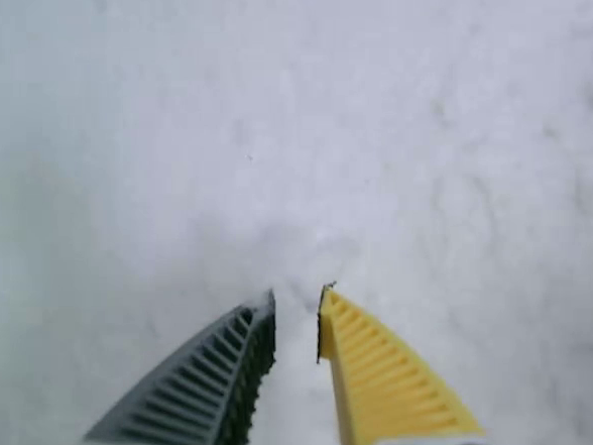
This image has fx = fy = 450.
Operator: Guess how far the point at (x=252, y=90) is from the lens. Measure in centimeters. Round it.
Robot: 16
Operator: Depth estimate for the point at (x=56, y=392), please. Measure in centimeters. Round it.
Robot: 16
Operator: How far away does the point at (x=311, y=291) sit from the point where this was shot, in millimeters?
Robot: 151
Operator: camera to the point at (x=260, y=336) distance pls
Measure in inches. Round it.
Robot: 4
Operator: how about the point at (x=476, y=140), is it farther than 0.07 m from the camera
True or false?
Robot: True.
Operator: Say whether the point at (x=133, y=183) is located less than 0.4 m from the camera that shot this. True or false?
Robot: True.
